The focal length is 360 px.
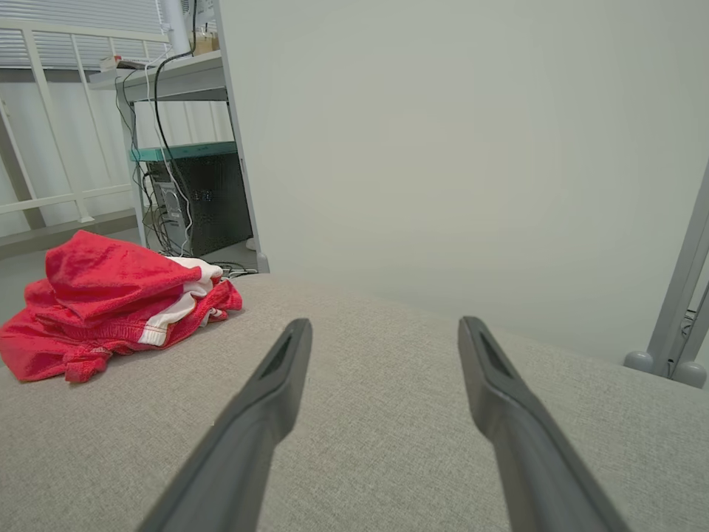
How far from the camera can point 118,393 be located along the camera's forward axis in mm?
329

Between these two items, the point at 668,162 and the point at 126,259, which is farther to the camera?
the point at 668,162

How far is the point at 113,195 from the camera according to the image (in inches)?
79.54

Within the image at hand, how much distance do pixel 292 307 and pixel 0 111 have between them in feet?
6.49

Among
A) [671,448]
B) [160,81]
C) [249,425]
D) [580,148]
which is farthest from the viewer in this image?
[160,81]

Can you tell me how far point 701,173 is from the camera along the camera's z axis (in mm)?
445

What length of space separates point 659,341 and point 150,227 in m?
1.85

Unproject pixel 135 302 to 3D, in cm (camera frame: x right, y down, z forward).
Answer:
(-22.0, 3.7, 37.8)

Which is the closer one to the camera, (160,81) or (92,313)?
(92,313)

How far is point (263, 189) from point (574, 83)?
746 mm

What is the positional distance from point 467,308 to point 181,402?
1.813ft

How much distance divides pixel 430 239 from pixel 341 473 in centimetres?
56.1

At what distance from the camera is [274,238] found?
3.427 feet

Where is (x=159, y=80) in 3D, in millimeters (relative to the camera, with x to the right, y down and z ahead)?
(-565, -538, 1129)

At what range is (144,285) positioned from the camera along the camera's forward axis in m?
0.37

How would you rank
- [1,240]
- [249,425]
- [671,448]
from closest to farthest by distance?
[249,425] < [671,448] < [1,240]

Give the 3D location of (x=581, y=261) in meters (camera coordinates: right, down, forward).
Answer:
(0.368, -0.008, 0.565)

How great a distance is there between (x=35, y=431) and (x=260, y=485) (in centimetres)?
34.7

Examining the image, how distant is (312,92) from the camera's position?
80.9 centimetres

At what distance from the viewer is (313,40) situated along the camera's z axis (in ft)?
2.51

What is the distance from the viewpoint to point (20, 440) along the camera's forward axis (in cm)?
29.0

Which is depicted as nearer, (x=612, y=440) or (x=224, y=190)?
(x=612, y=440)

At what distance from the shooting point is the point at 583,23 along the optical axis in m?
0.49
